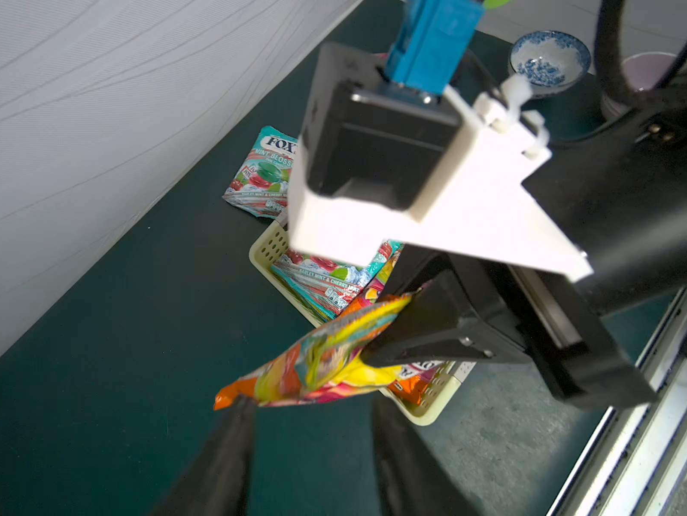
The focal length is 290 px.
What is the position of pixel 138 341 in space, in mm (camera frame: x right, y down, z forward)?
(-333, 127, 439)

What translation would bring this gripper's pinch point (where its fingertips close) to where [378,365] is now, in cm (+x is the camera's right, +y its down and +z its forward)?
(2.7, 0.4, 5.8)

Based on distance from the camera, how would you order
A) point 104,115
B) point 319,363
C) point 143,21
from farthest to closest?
1. point 104,115
2. point 143,21
3. point 319,363

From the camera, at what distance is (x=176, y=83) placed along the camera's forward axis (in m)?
0.43

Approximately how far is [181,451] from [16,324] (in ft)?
1.21

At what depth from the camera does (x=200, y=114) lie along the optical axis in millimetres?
496

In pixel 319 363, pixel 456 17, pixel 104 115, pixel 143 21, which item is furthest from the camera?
pixel 104 115

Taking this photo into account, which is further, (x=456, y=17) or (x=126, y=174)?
(x=126, y=174)

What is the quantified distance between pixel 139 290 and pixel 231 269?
168 mm

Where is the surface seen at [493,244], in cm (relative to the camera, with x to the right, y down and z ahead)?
(4.0, -0.3, 8.3)

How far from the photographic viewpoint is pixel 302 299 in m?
0.41

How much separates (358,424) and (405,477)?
36.1cm

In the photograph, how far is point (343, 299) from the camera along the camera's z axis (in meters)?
0.40

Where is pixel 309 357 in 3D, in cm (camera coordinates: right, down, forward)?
(-1.8, 4.8, 15.0)

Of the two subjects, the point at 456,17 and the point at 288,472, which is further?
the point at 288,472

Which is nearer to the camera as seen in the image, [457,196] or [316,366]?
[457,196]

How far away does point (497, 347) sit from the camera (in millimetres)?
126

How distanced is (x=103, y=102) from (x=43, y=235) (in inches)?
8.57

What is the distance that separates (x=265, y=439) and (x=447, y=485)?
398mm

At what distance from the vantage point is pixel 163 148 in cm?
47.8

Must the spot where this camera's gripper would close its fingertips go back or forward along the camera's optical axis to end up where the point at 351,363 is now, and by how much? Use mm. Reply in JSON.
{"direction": "forward", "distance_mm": 54}

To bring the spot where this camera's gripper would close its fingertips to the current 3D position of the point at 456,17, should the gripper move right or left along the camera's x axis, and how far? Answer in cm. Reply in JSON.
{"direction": "right", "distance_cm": 3.3}

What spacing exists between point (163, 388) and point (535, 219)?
1.645 ft

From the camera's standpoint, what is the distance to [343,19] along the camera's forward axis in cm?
62.7

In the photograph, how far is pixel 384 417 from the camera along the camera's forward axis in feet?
0.29

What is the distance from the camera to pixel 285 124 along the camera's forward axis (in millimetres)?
553

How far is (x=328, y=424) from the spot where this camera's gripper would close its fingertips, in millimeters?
339
